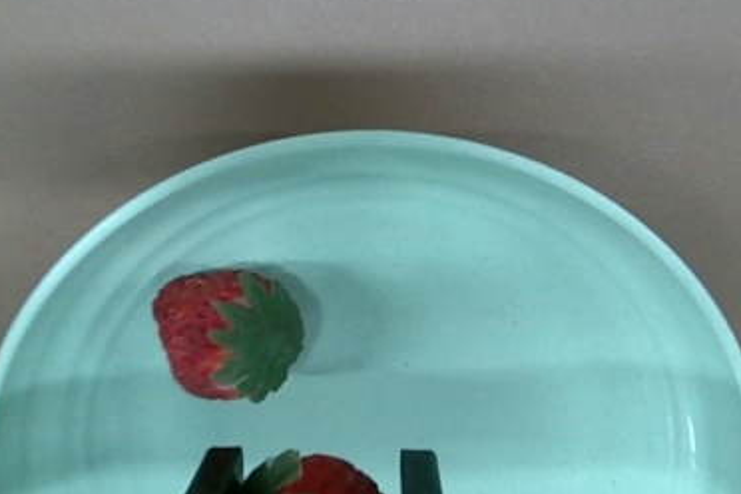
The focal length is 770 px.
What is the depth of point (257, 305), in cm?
17.6
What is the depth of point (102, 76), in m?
0.19
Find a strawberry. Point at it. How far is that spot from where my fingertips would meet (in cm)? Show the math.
Where the fingertips would meet: at (318, 493), depth: about 16.4 cm
Strawberry: at (230, 323), depth: about 17.1 cm
Forward = object depth - fingertip depth = 17.1 - 16.4 = 0.7 cm
Right of the fingertips: about -2.0 cm
Down from the fingertips: about -3.5 cm
Total distance = sqrt(forward^2 + right^2 + down^2) = sqrt(0.7^2 + (-2.0)^2 + (-3.5)^2) = 4.1 cm
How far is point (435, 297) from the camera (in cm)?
20.0
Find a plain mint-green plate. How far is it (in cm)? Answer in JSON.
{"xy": [504, 323], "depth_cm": 20.2}
